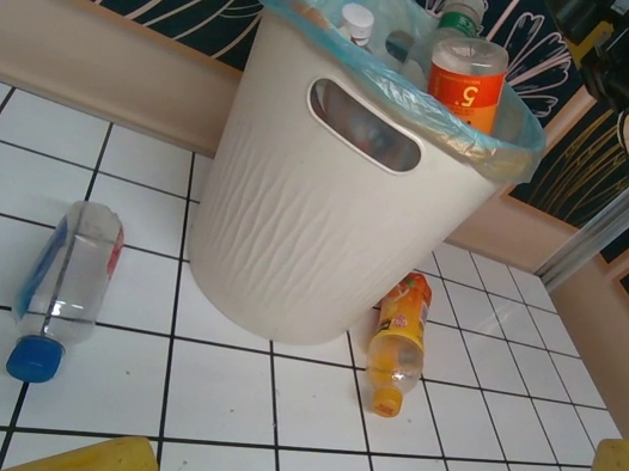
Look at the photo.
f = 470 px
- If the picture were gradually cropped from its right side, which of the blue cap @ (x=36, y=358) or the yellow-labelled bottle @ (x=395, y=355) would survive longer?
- the blue cap
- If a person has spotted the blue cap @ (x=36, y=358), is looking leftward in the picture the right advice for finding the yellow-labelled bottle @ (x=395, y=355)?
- no
